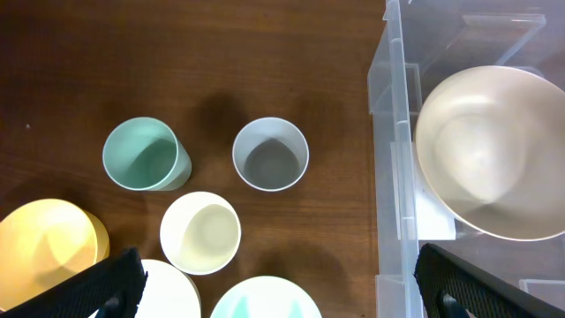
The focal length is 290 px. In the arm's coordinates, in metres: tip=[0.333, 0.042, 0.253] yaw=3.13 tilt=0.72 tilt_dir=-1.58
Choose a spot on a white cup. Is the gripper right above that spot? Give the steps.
White cup: pixel (269, 153)
Where the gripper would land: (283, 242)
Error right in the image ≈ -0.019 m
Error up in the image ≈ 0.112 m
Image right, in the arm's axes = (cos(yaw), sin(yaw)) = (cos(3.13), sin(3.13)) = (-1.000, 0.012)
Image up, in the arm's axes = (-sin(yaw), cos(yaw)) = (-0.012, -1.000)
Move = error right × image right + error up × image up = -0.019 × (-1.000, 0.012) + 0.112 × (-0.012, -1.000) = (0.018, -0.112) m
New position = tip + move = (0.333, 0.042) + (0.018, -0.112) = (0.351, -0.070) m
Distance to move = √(0.018² + (-0.112)²) = 0.113 m
Lined up (within 0.02 m)? 0.113 ≥ 0.02, so no
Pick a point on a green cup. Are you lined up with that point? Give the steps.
Green cup: pixel (146, 159)
Where the gripper would land: (283, 242)
Error right in the image ≈ -0.173 m
Error up in the image ≈ 0.099 m
Image right, in the arm's axes = (cos(yaw), sin(yaw)) = (cos(3.13), sin(3.13)) = (-1.000, 0.012)
Image up, in the arm's axes = (-sin(yaw), cos(yaw)) = (-0.012, -1.000)
Move = error right × image right + error up × image up = -0.173 × (-1.000, 0.012) + 0.099 × (-0.012, -1.000) = (0.172, -0.101) m
New position = tip + move = (0.333, 0.042) + (0.172, -0.101) = (0.505, -0.059) m
Distance to move = √(0.172² + (-0.101)²) = 0.199 m
Lined up (within 0.02 m)? 0.199 ≥ 0.02, so no
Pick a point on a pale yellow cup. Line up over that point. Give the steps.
Pale yellow cup: pixel (54, 235)
Where the gripper would land: (283, 242)
Error right in the image ≈ -0.280 m
Error up in the image ≈ 0.006 m
Image right, in the arm's axes = (cos(yaw), sin(yaw)) = (cos(3.13), sin(3.13)) = (-1.000, 0.012)
Image up, in the arm's axes = (-sin(yaw), cos(yaw)) = (-0.012, -1.000)
Move = error right × image right + error up × image up = -0.280 × (-1.000, 0.012) + 0.006 × (-0.012, -1.000) = (0.280, -0.009) m
New position = tip + move = (0.333, 0.042) + (0.280, -0.009) = (0.613, 0.033) m
Distance to move = √(0.280² + (-0.009)²) = 0.280 m
Lined up before moving (within 0.02 m)? 0.280 ≥ 0.02, so no
